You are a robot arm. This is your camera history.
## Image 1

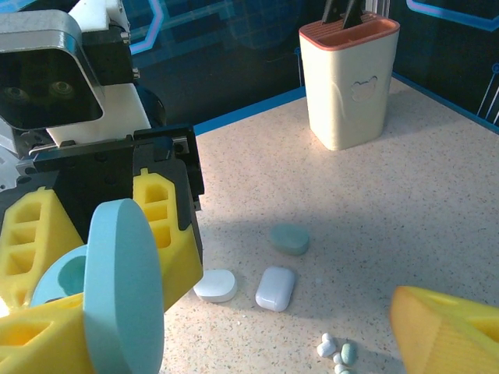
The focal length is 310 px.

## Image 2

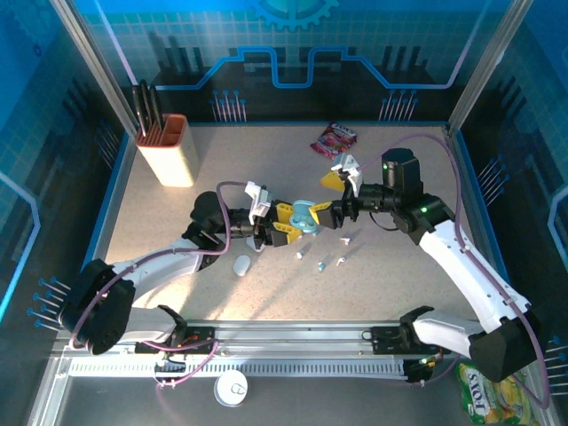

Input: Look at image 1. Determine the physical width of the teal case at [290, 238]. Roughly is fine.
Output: approx. 57 mm
